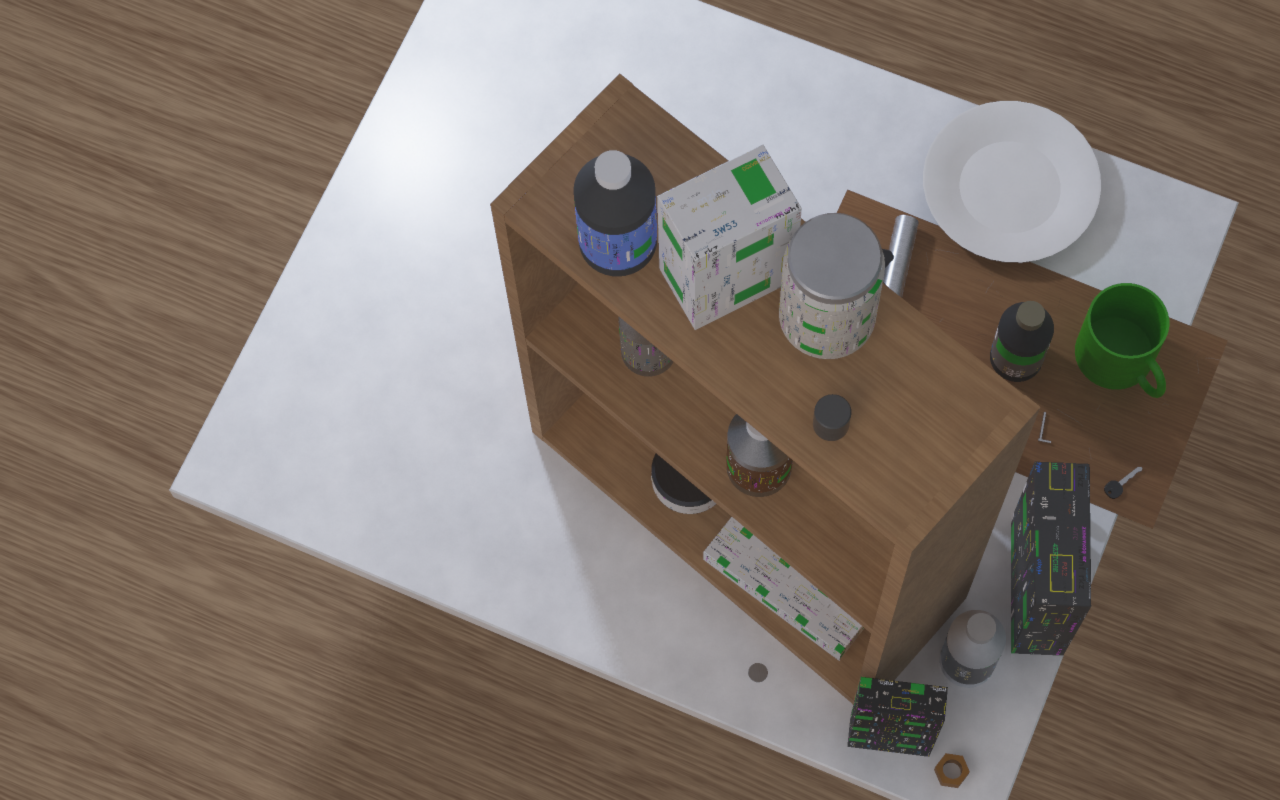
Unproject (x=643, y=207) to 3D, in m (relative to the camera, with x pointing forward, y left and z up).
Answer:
(2.099, -0.003, 0.162)

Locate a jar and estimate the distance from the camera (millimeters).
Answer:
(831, 285), 2044 millimeters

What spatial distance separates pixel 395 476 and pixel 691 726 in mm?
779

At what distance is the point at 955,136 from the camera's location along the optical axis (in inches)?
114.37

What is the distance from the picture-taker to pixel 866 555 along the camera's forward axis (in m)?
2.420

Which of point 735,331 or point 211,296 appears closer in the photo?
point 735,331

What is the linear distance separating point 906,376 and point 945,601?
48.8cm

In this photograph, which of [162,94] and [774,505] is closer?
[774,505]

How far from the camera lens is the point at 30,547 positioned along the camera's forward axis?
3499 millimetres

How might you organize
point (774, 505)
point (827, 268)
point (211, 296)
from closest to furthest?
1. point (827, 268)
2. point (774, 505)
3. point (211, 296)

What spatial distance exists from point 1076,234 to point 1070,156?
10.3 cm

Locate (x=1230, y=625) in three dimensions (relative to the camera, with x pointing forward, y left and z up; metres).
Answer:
(3.426, -0.813, -0.310)

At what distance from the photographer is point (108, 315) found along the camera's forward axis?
3.617 metres

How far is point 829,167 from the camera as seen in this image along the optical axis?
291.2cm

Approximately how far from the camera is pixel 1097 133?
368.4 centimetres

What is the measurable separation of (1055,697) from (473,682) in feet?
2.613

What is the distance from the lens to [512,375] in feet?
9.290

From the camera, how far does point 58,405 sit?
3.571m
